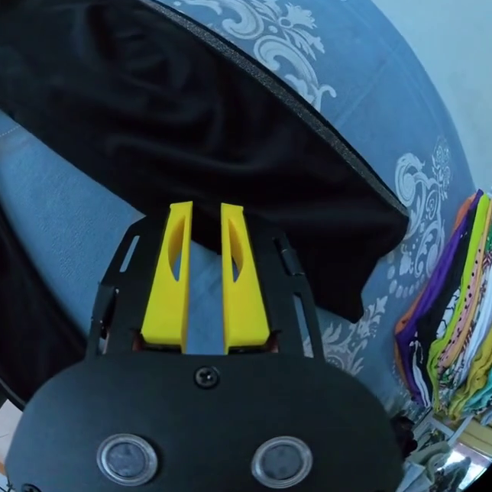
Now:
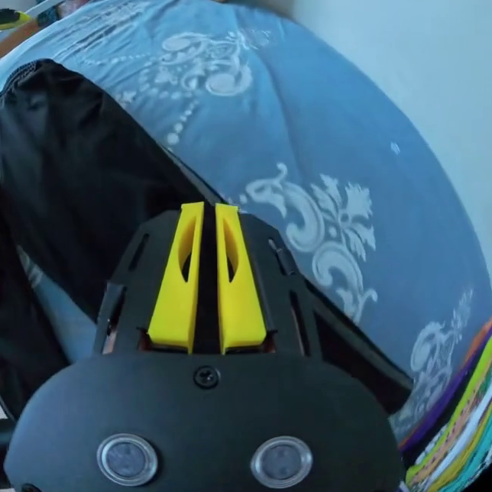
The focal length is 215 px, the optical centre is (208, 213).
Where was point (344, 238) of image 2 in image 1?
[287, 36]
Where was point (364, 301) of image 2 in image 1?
[322, 93]
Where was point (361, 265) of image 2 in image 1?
[312, 62]
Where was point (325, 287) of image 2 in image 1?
[273, 71]
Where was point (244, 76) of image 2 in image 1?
out of view
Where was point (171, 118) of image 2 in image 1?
out of view
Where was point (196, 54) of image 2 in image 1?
out of view
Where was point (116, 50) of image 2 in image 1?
out of view
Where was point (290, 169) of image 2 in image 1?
out of view
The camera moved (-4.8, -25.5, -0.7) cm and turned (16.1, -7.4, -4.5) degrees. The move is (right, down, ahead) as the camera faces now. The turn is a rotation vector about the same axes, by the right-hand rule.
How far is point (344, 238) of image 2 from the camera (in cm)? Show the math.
Match in image 1: (287, 36)
Lens distortion: too large to triangulate
Estimated depth ≈ 35.0 cm
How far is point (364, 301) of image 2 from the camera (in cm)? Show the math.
Match in image 1: (322, 93)
Lens distortion: too large to triangulate
Estimated depth ≈ 31.8 cm
